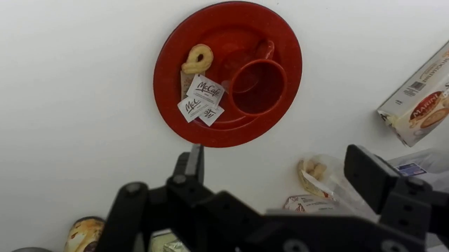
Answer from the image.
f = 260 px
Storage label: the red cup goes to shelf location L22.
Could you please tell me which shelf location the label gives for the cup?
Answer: Shelf location L22
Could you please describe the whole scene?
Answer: A red plate holding a red cup, a ring-shaped biscuit and some small paper packets sits on a white surface. Food packaging, including a box and a clear bag, lies towards the right, and dark gripper parts show along the bottom.
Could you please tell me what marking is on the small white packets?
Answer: They have McCafé lettering printed on them.
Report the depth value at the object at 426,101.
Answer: 50.7 cm
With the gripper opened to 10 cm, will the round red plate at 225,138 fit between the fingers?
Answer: No
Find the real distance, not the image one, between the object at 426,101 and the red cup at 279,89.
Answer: 32.6 cm
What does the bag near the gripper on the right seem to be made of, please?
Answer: Clear plastic
